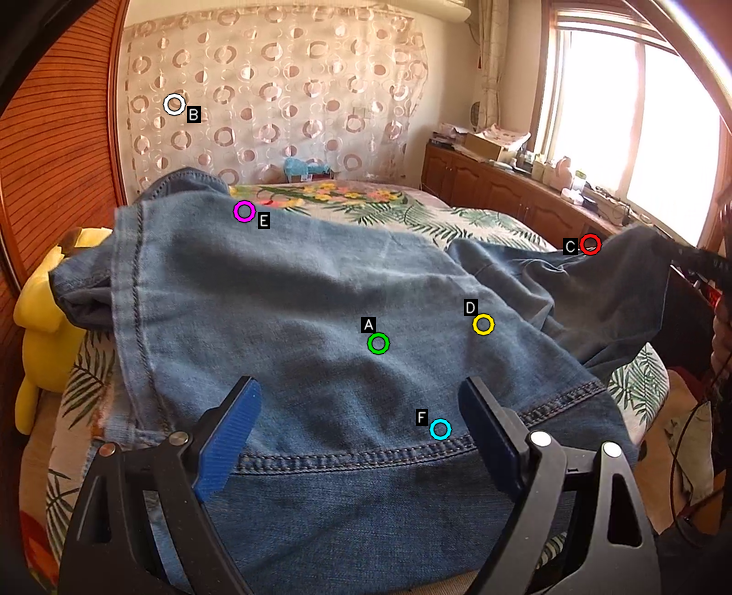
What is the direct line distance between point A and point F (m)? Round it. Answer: 0.07 metres
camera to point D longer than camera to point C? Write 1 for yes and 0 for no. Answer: 0
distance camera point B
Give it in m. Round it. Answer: 1.19 metres
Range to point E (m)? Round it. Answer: 0.17 metres
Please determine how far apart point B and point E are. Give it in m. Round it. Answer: 1.99 metres
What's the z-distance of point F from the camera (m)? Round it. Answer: 0.13 metres
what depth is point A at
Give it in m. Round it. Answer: 0.18 metres
